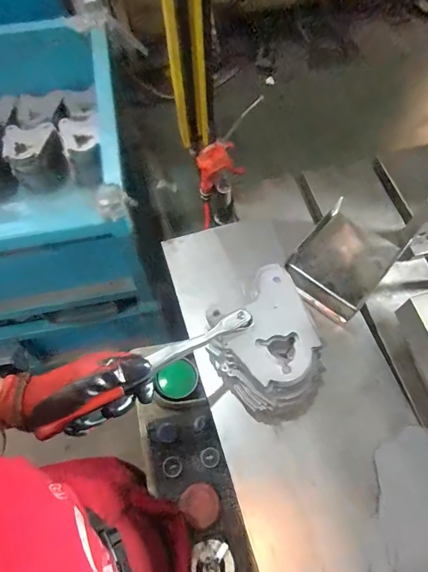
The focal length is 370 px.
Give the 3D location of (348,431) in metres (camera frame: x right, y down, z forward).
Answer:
(0.188, 0.204, 0.517)

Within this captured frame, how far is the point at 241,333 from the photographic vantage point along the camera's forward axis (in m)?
0.467

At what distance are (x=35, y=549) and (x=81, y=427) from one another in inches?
6.05

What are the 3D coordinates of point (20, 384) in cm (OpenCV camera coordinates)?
(-18.5, 9.4, 36.0)

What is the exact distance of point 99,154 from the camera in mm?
1048

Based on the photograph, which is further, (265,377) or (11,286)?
(11,286)

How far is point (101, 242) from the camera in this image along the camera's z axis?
2.669ft

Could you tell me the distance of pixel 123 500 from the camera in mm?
422

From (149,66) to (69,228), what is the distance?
5.446 feet

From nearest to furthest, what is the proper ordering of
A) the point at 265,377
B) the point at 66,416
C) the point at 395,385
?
the point at 66,416 < the point at 265,377 < the point at 395,385

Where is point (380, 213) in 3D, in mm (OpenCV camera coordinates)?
(316, -138, 708)

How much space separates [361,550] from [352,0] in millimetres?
2726

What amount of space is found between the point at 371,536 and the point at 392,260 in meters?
0.379

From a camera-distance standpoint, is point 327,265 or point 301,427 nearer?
point 301,427

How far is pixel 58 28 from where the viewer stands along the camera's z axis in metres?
1.016

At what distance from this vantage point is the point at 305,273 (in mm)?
572

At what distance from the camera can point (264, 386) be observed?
1.448 ft

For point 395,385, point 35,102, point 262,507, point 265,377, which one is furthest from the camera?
point 35,102

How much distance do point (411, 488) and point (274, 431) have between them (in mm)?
184

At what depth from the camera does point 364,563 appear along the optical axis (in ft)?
1.473

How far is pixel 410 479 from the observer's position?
1.553ft

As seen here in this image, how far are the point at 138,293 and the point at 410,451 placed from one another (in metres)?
0.748

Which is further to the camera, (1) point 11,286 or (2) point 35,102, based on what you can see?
(2) point 35,102
